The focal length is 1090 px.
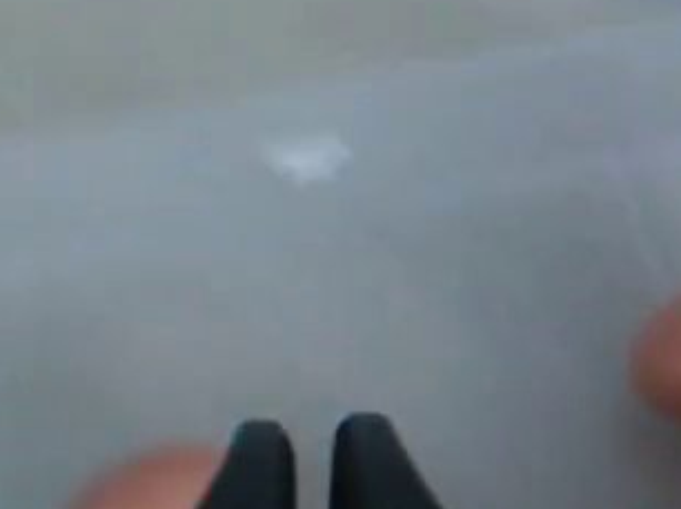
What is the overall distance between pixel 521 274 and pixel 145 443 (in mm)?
145

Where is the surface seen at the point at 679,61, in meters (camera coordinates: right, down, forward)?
(0.116, -0.066, 0.377)

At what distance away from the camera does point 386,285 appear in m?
0.404

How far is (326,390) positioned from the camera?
373mm

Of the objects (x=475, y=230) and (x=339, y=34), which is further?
(x=339, y=34)

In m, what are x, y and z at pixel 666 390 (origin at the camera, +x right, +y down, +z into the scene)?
(0.093, 0.038, 0.318)

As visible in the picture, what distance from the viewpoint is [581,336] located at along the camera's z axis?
0.373m

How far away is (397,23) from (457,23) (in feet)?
0.099

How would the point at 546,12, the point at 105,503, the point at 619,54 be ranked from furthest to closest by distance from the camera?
the point at 546,12 > the point at 619,54 > the point at 105,503

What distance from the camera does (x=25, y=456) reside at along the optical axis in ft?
1.218

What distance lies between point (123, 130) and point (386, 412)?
13.2 centimetres

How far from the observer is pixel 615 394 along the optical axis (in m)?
0.355

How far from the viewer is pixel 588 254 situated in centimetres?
39.8

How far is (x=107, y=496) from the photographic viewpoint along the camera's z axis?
0.306 metres

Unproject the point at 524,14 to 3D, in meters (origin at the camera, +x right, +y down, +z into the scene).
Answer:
(0.087, -0.114, 0.520)

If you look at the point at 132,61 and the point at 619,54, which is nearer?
the point at 619,54

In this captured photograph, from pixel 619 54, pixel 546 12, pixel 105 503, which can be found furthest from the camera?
pixel 546 12

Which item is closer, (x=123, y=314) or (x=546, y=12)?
(x=123, y=314)

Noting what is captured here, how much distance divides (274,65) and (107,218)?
0.151 metres

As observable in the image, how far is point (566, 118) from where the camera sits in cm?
39.5

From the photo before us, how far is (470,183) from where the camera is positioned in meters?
0.415

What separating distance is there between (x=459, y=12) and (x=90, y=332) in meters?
0.244

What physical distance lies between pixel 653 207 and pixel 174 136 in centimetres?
17.7
